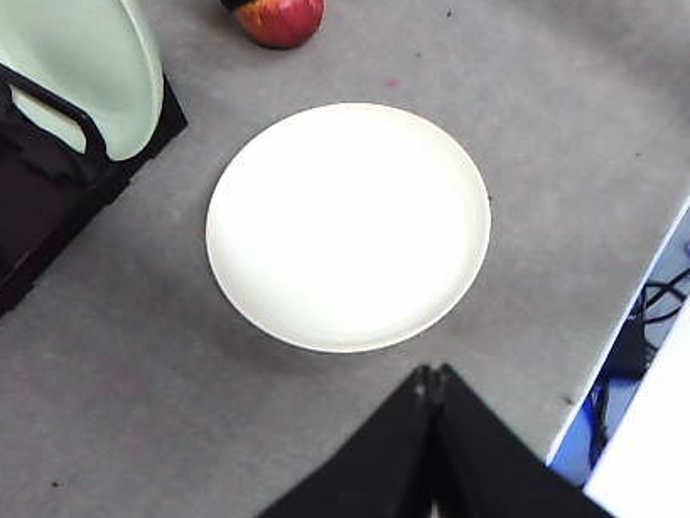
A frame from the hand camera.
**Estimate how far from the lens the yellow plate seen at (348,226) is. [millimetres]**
562 millimetres.

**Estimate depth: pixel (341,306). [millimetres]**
536 millimetres.

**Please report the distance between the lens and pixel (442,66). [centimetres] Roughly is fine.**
63 centimetres.

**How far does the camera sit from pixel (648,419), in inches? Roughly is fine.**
19 inches.

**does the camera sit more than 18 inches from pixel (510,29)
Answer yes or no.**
Yes.

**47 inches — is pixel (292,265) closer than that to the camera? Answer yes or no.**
Yes.

